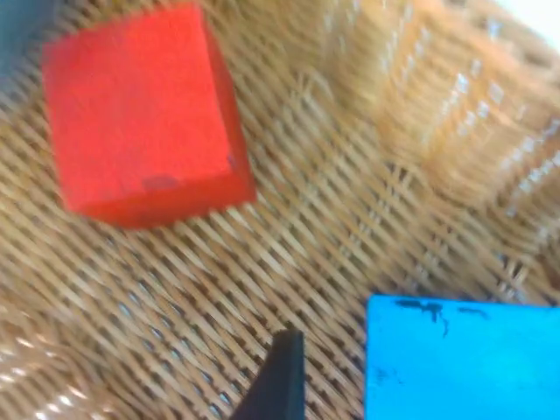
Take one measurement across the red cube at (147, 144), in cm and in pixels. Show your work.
Real size ≈ 6.8 cm
Endpoints: (120, 19), (165, 223)
Size in the image = √((165 - 120)² + (223 - 19)²) = 209 px
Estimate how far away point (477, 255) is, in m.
0.183
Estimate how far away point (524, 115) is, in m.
0.143
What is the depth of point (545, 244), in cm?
17.7
